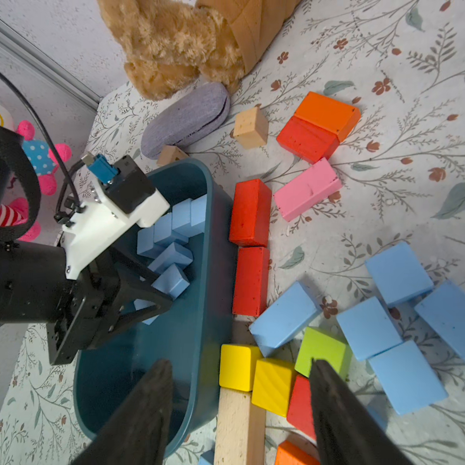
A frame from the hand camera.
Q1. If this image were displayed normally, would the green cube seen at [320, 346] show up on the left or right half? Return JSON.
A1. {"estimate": "right"}

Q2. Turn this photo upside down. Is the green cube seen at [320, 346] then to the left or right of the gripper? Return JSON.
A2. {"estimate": "left"}

